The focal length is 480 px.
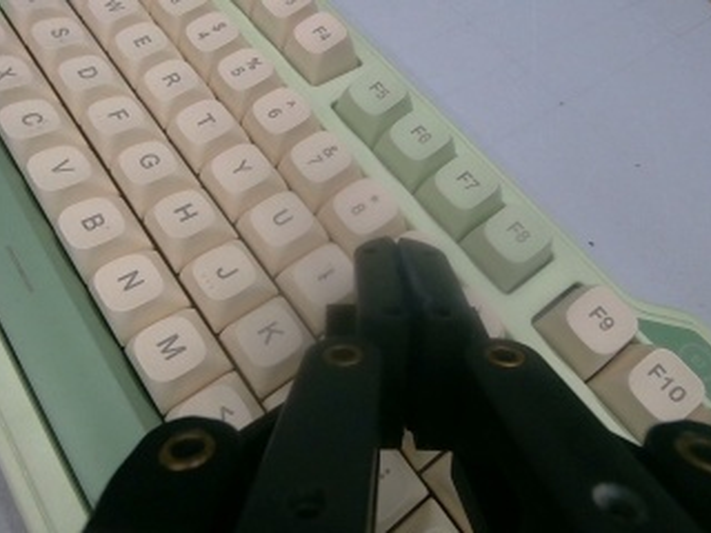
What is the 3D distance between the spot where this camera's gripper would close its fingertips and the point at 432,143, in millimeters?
46

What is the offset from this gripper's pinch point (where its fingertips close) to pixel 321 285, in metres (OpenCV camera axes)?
(-0.017, -0.002, 0.002)

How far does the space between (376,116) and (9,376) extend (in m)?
0.11

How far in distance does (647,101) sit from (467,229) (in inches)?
6.15

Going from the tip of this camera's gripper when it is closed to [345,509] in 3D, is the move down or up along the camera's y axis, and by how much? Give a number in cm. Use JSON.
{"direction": "down", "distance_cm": 1.8}

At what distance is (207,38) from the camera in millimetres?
145

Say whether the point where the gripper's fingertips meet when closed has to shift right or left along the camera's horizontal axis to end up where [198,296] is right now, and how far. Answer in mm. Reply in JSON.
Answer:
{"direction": "left", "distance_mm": 45}

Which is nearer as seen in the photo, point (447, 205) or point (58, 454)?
point (58, 454)

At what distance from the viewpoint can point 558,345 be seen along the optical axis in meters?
0.12

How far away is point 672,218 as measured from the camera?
7.40 inches

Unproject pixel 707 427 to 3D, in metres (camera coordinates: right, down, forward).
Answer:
(0.045, 0.020, 0.061)

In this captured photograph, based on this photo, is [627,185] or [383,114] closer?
[383,114]

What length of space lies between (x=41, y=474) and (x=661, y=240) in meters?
0.20

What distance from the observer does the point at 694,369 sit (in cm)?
12.0

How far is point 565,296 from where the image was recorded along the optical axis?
0.12m

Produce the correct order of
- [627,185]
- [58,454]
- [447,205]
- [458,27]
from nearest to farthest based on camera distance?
[58,454] → [447,205] → [627,185] → [458,27]

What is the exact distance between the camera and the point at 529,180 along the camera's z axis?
18.5 centimetres

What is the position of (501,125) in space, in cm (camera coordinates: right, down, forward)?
(6.0, -5.8, 19.8)

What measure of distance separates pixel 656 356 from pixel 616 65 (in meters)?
0.18

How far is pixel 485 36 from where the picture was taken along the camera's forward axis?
0.23 m

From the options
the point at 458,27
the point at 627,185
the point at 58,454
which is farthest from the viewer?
the point at 458,27

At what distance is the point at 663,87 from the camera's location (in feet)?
0.75

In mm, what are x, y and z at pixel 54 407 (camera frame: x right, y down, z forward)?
(-61, 28, 97)

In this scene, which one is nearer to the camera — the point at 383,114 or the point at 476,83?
the point at 383,114

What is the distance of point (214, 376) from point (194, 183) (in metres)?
0.05

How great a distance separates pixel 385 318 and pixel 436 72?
0.530 ft

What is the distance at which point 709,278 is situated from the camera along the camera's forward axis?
0.578ft
